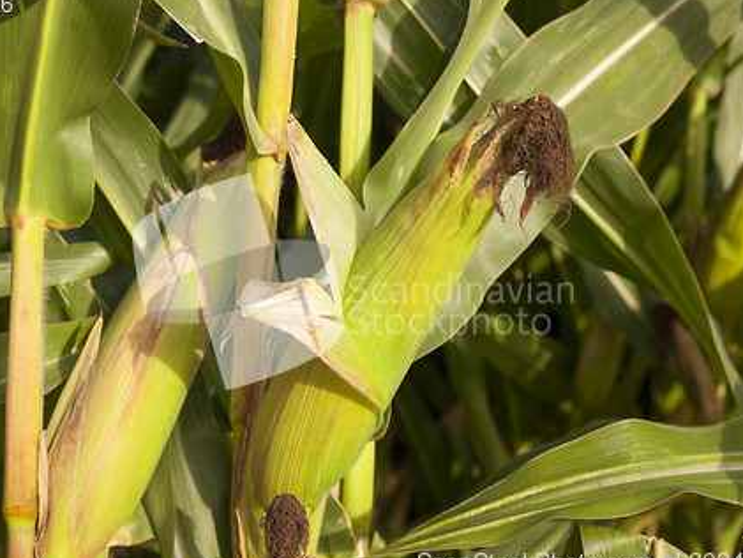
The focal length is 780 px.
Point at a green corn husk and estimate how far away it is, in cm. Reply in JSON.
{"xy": [389, 260], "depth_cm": 37.3}
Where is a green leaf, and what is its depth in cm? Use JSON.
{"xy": [652, 251], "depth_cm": 50.2}
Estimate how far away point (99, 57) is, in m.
0.39
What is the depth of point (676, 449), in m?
0.46
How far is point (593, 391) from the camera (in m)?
0.66
